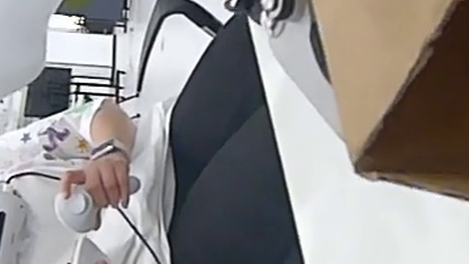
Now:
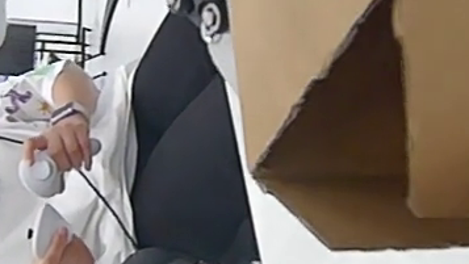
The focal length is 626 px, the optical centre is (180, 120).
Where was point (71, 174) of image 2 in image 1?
[108, 210]
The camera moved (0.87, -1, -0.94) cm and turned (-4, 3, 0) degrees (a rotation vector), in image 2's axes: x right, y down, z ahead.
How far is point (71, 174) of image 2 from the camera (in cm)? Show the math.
Same point in image 1: (108, 210)
Lens distortion: small
Without the rotation = (108, 210) rotated by (4, -3, 0) degrees = (75, 166)
Shift in y = 166 - 174 = -8 px, too small to triangulate
Estimated depth ≈ 96.3 cm
